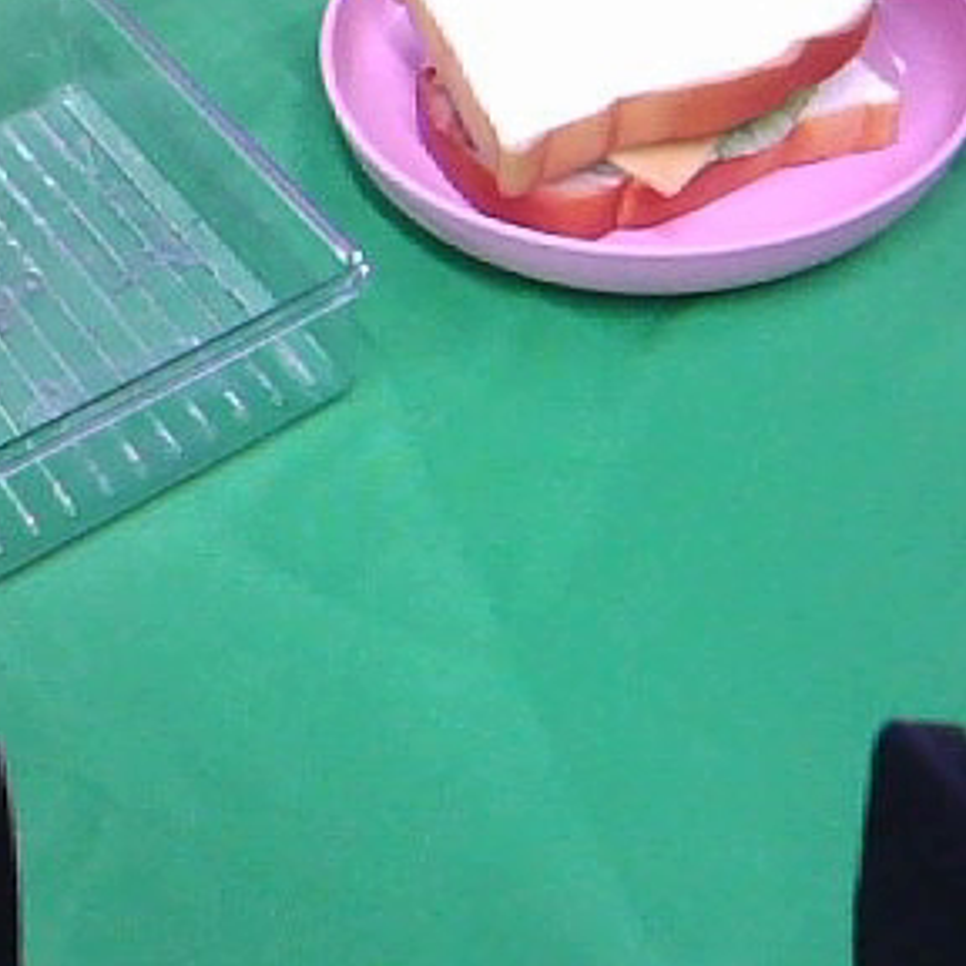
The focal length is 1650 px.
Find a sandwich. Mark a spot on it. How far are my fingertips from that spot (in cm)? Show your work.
Where the fingertips would meet: at (428, 848), depth ≈ 12.1 cm
Sandwich: at (642, 48), depth ≈ 48.7 cm
Ahead = object depth - fingertip depth = 48.7 - 12.1 = 36.6 cm
Right of the fingertips ≈ 6.3 cm
Down from the fingertips ≈ -13.9 cm
Straight-line distance = √(ahead² + right² + down²) = √(36.6² + 6.3² + (-13.9)²) = 39.7 cm
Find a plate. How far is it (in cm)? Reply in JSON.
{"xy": [789, 219], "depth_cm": 50.1}
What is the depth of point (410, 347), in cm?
48.3
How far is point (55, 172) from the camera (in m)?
0.54
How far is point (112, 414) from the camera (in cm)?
41.3
